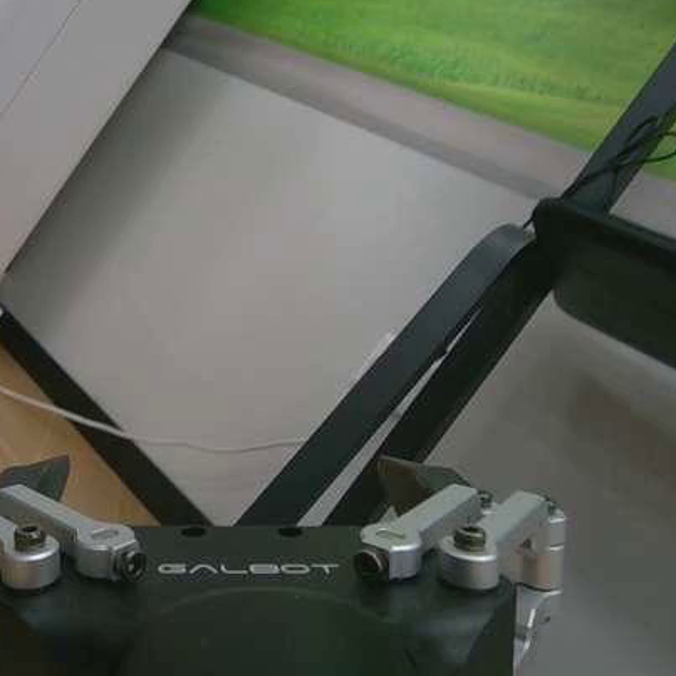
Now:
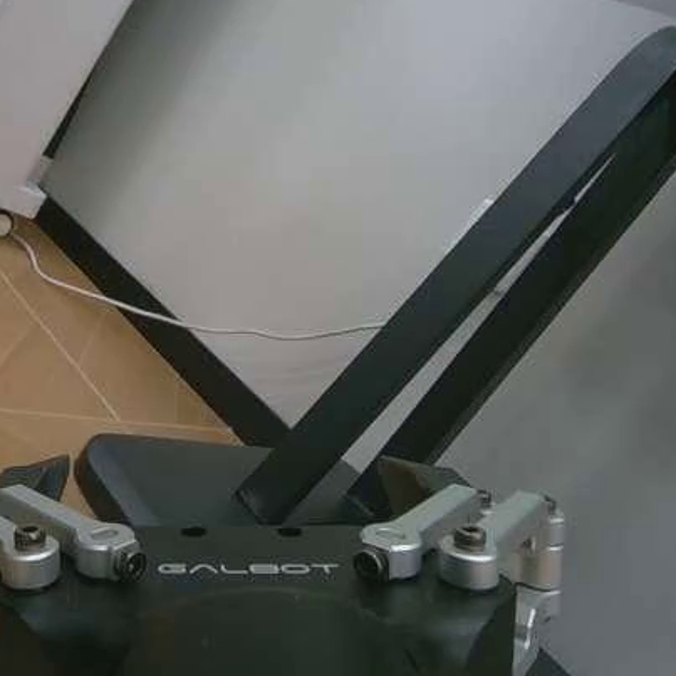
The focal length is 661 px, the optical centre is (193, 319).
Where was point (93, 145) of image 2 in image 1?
[46, 262]
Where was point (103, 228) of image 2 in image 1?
[53, 340]
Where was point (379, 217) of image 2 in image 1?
[300, 344]
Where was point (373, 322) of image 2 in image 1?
[294, 438]
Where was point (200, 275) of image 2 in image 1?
[142, 389]
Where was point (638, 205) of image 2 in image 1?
[498, 352]
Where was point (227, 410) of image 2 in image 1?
[164, 515]
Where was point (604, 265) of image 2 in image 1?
[481, 395]
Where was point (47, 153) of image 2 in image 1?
[3, 268]
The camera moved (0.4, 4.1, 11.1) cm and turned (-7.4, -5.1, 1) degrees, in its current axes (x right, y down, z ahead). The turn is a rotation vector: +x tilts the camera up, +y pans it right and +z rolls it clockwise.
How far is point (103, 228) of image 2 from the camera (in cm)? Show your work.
Match in image 1: (53, 340)
Lens distortion: small
Without the rotation = (53, 340) rotated by (7.4, 5.1, -1) degrees = (113, 257)
Shift in y = 257 - 228 = 29 px
Pixels from centre = 257 - 319 = -62 px
Depth = (focal length * move down - pixels from centre * move ahead) / shift = (661 * 4.1 - (-62) * 11.1) / 29 = (2710.1 - (-688.2)) / 29 = 3398.3 / 29 = 117.2 cm
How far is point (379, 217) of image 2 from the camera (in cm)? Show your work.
Match in image 1: (300, 344)
Lens distortion: small
Without the rotation = (300, 344) rotated by (7.4, 5.1, -1) degrees = (362, 256)
Shift in y = 256 - 217 = 39 px
Pixels from centre = 256 - 319 = -63 px
Depth = (focal length * move down - pixels from centre * move ahead) / shift = (661 * 4.1 - (-63) * 11.1) / 39 = (2710.1 - (-699.3)) / 39 = 3409.4 / 39 = 87.4 cm
